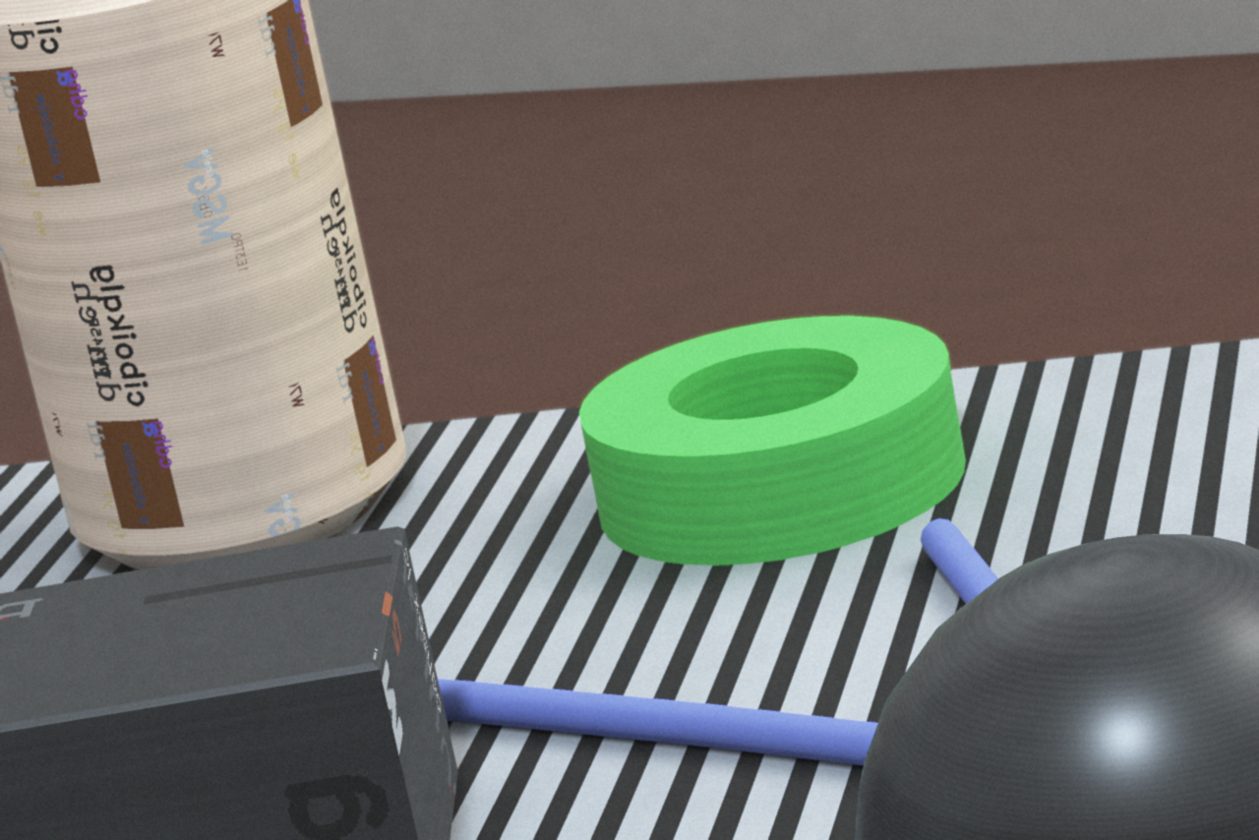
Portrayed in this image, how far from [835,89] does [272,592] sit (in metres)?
3.18

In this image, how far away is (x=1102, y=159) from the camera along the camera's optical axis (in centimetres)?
324.9

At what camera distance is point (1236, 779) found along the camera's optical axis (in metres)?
0.36

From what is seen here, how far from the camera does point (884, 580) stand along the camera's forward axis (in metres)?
0.56

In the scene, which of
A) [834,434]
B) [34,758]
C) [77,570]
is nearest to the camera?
[34,758]

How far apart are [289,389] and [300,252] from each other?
23 millimetres

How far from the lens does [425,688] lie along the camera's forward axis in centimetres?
50.0

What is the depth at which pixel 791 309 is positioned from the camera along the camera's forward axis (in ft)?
9.89

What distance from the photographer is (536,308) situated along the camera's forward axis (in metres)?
3.15

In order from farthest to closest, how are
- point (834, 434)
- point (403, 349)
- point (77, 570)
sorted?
point (403, 349) → point (77, 570) → point (834, 434)

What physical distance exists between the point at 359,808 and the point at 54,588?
2.61 inches

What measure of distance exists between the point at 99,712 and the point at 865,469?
15.4 centimetres

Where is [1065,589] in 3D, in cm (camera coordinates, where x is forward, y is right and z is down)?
(37.7, 4.6, 1.8)

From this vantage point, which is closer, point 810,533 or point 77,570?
point 810,533

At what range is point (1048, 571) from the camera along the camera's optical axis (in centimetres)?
38.3

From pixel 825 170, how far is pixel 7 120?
2.81 m

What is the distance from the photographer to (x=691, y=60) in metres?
3.76

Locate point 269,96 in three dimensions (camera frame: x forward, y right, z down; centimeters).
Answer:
(59.2, -5.9, -5.3)

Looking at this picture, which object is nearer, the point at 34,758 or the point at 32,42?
the point at 34,758

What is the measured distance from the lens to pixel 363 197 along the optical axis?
141.16 inches

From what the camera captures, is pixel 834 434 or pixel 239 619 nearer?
pixel 239 619

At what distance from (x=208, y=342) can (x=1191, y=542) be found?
0.25 meters

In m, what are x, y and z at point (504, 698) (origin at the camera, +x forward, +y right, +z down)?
(0.529, -0.018, 0.041)
